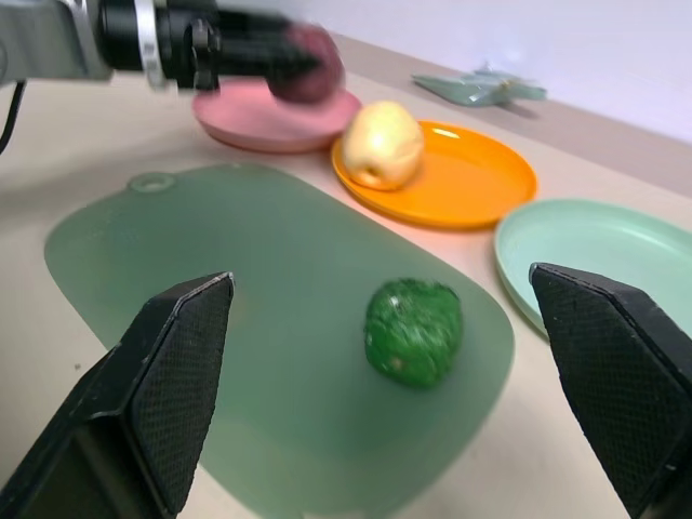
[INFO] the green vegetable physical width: 1.9 inches
